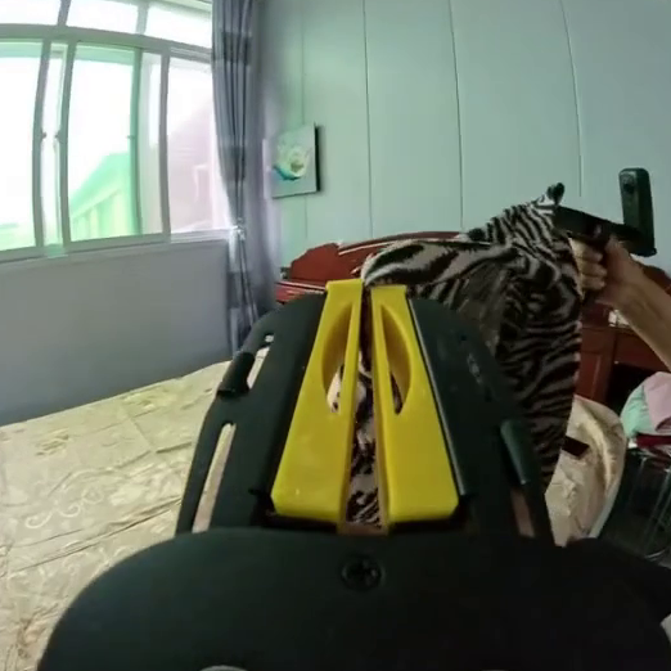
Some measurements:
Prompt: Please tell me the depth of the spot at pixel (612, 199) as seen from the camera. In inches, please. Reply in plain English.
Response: The spot at pixel (612, 199) sits 49.4 inches from the camera.

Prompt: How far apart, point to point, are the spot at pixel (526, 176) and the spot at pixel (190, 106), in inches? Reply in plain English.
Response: Taking depth into account, the spot at pixel (526, 176) and the spot at pixel (190, 106) are 103.7 inches apart.

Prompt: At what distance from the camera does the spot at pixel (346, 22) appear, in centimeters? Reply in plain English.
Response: Seen from the camera, the spot at pixel (346, 22) lies at a depth of 191.9 centimeters.

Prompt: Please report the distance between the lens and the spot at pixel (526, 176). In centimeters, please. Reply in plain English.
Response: Seen from the camera, the spot at pixel (526, 176) lies at a depth of 150.5 centimeters.

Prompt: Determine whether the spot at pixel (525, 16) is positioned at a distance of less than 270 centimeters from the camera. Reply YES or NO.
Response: YES

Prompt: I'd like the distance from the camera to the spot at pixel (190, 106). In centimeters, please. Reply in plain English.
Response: Measured from the camera, the spot at pixel (190, 106) is 250.6 centimeters away.

